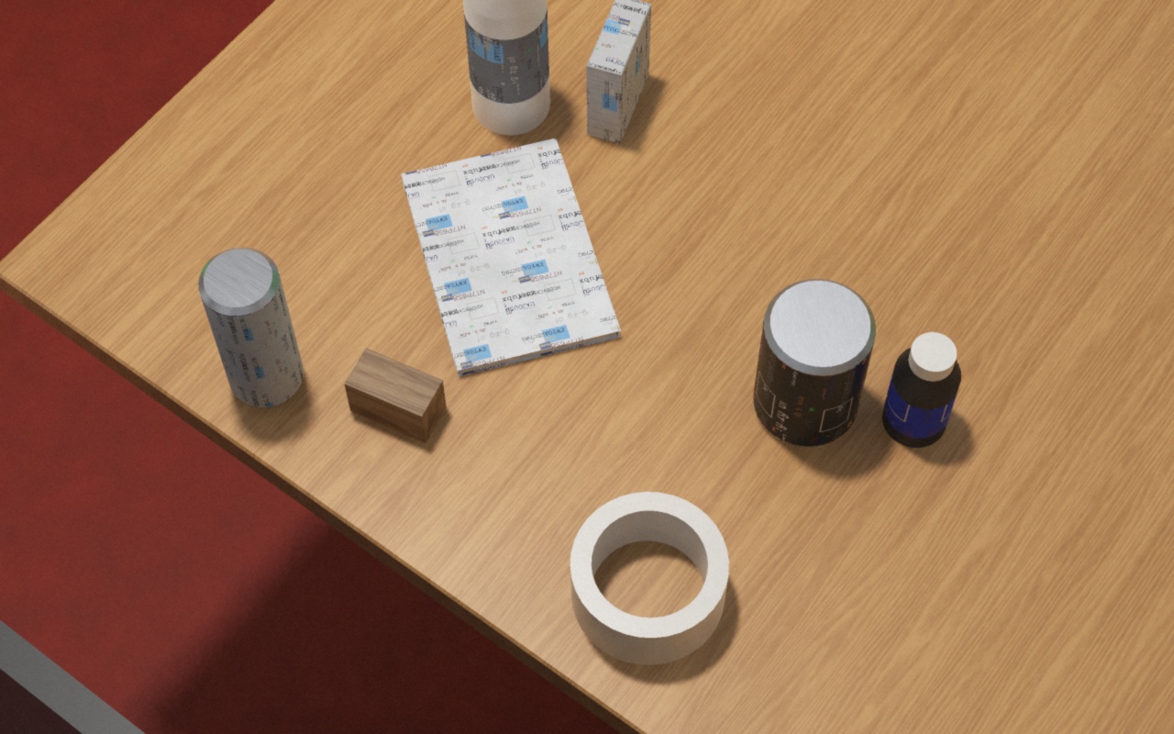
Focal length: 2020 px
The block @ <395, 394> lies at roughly 4.5 ft from the camera.
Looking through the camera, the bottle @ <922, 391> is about 4.4 ft away.
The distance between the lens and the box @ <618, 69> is 4.8 ft.
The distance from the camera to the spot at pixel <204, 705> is 6.7 ft.
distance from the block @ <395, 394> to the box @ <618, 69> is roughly 1.0 ft
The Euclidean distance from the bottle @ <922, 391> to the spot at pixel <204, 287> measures 1.6 ft.
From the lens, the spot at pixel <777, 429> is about 4.6 ft away.
